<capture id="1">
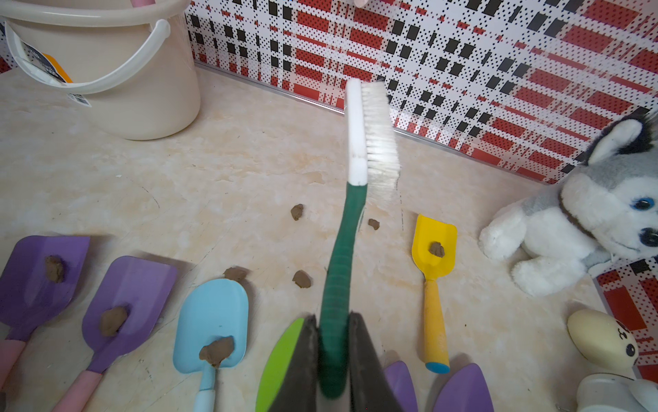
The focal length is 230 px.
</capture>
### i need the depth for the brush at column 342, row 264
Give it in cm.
9.5 cm

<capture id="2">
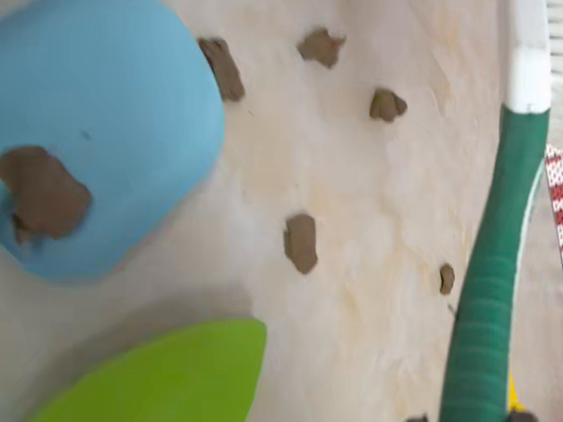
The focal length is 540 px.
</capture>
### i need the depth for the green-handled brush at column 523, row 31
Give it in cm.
10.8 cm

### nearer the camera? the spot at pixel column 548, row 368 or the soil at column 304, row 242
the soil at column 304, row 242

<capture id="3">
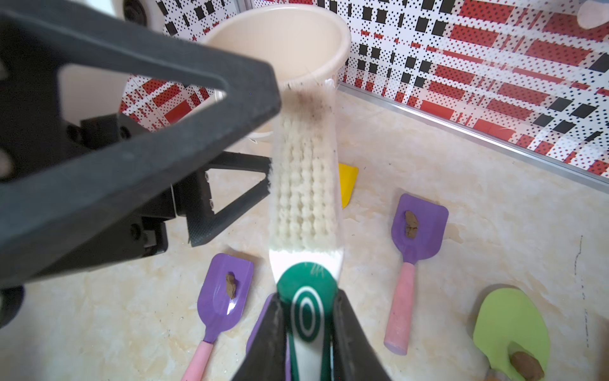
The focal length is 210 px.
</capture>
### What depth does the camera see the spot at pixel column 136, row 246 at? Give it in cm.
9.2 cm

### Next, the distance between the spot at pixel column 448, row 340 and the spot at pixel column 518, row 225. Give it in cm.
20.5 cm

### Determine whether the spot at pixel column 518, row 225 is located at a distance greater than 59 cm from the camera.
nope

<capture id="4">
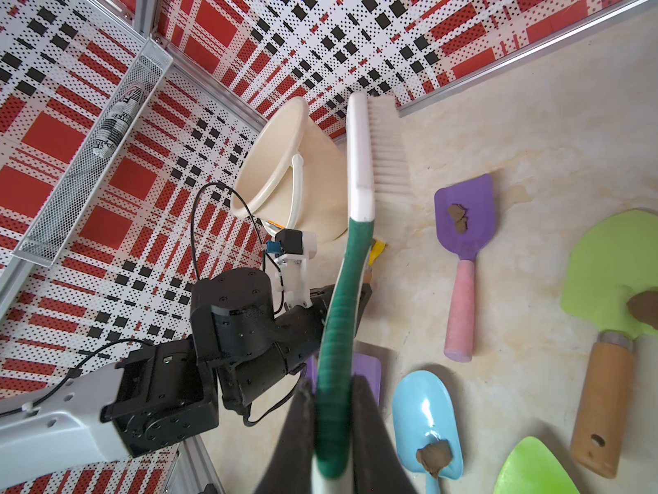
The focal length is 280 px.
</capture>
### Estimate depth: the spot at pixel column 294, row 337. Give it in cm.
30.2 cm

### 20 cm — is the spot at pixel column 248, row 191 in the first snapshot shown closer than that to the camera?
nope

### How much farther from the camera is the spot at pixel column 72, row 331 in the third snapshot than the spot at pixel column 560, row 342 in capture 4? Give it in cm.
6.2 cm

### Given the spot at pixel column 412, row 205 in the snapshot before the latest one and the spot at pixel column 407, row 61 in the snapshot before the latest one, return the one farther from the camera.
the spot at pixel column 407, row 61 in the snapshot before the latest one

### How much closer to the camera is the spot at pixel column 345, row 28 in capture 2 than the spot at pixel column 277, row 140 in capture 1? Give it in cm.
14.9 cm

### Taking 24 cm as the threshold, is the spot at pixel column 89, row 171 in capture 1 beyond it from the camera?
yep

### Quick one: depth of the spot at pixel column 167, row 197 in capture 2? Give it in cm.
21.0 cm

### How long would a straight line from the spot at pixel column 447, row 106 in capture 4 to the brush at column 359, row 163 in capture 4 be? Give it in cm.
42.3 cm

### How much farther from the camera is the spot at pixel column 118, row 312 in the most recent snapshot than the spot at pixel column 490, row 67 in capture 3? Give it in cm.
22.7 cm

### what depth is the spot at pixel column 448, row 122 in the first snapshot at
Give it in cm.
55.4 cm

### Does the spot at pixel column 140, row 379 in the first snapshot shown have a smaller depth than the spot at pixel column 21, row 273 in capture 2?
nope

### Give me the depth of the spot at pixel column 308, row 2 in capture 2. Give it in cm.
28.3 cm

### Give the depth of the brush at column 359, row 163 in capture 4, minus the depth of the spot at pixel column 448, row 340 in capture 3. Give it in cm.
-13.9 cm

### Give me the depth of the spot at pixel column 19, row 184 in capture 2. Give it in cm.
17.7 cm

